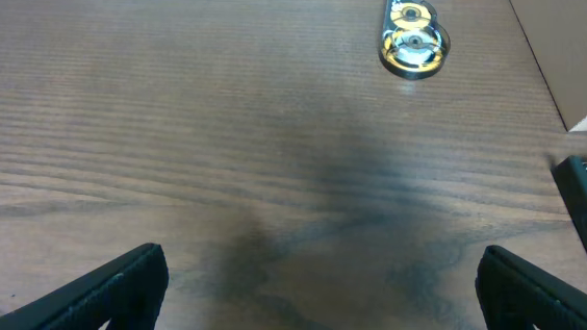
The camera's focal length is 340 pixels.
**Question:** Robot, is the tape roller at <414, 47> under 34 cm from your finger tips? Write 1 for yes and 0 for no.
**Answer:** 1

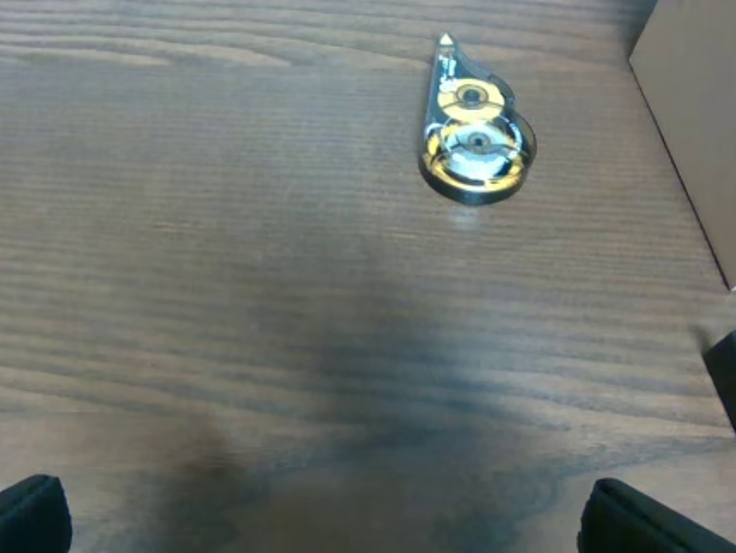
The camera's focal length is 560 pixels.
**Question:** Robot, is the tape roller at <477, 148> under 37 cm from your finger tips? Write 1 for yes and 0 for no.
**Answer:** 1

